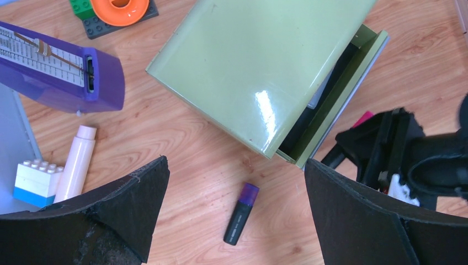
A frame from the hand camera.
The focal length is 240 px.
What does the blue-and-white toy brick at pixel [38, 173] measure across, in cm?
I'd estimate 6.8 cm.
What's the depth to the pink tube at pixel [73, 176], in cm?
38.0 cm.
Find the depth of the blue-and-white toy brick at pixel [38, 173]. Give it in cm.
37.0 cm, roughly.
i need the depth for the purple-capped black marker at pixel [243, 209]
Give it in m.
About 0.394 m from the camera.
